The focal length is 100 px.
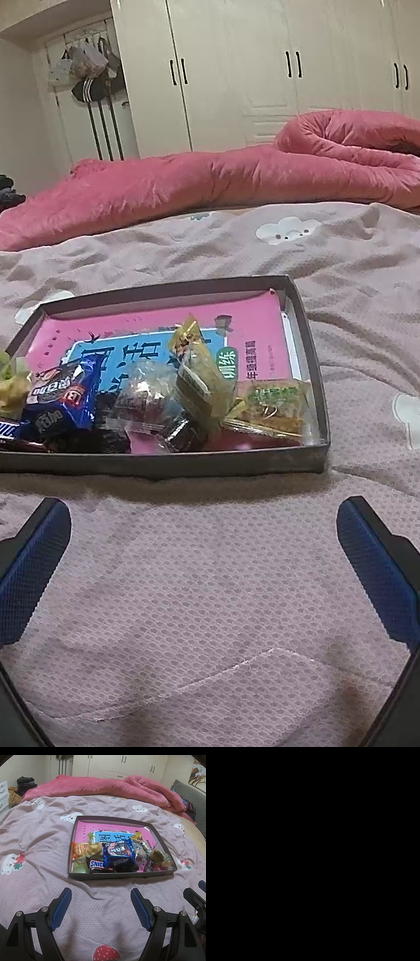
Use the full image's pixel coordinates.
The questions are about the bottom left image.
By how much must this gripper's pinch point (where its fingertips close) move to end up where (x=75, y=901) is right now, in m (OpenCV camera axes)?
(-0.053, 0.044, 0.046)

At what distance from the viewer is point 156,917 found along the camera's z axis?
6.1 centimetres

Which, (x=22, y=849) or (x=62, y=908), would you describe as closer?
(x=62, y=908)

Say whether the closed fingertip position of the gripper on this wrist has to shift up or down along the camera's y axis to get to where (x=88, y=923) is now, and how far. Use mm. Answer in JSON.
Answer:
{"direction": "down", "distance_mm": 81}

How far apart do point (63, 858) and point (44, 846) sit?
0.279 feet

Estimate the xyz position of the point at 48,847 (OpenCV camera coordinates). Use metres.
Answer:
(-0.159, -0.033, 0.252)

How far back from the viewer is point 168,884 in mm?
227

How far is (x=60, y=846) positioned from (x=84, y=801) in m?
0.313

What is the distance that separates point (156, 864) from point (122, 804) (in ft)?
1.194

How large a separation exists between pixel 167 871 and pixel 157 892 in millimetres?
65

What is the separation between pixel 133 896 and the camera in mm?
104

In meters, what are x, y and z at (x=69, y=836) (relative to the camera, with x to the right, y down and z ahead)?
(-0.101, -0.064, 0.278)

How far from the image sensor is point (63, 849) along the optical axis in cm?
24.7

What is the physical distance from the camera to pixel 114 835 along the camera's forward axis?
31.5cm

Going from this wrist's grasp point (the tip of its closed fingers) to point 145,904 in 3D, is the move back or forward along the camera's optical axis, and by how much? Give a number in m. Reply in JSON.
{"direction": "back", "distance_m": 0.050}

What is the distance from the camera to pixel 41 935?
40 mm

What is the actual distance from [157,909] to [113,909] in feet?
0.420

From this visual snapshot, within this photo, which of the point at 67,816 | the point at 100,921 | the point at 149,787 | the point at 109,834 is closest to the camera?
the point at 100,921

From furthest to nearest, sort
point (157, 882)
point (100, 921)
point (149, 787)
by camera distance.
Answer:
point (149, 787), point (157, 882), point (100, 921)

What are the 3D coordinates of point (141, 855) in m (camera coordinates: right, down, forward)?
(0.097, -0.007, 0.234)

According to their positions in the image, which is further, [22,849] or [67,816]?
[67,816]

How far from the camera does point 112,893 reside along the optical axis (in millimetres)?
200

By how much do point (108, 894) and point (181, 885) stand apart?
233 millimetres

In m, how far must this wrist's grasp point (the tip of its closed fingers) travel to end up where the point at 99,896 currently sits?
0.074

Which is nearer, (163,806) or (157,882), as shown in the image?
(157,882)

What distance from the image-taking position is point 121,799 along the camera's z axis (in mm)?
508

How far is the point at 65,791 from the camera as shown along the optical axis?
506 mm
